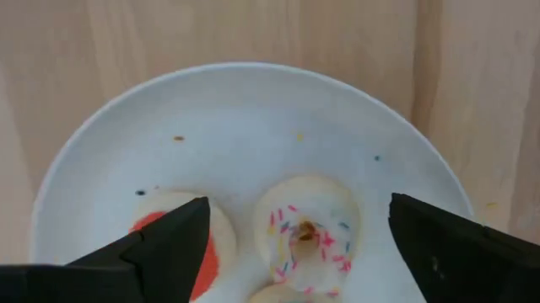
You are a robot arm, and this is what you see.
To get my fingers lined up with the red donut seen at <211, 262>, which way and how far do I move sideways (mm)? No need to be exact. 37 to the left
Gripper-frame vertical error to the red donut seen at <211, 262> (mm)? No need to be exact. 29 down
